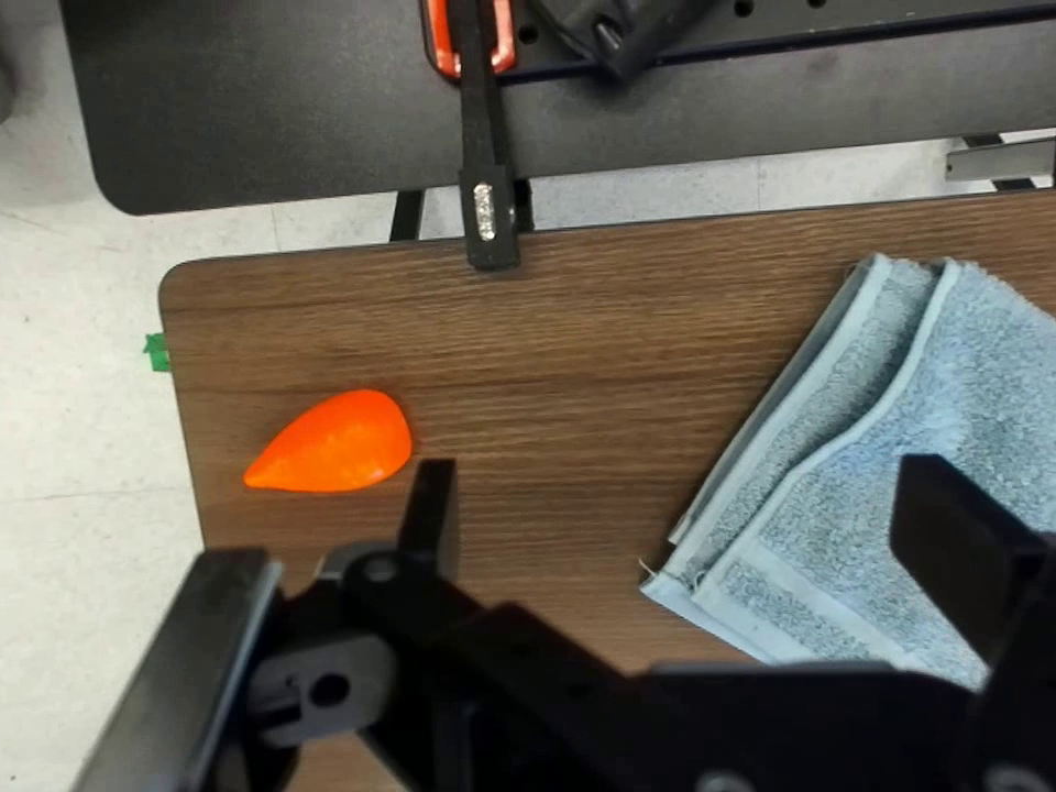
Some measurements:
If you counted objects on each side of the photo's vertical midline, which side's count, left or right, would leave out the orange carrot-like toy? Right.
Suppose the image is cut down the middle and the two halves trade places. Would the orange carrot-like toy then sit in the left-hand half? No.
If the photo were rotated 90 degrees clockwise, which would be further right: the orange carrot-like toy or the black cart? The black cart.
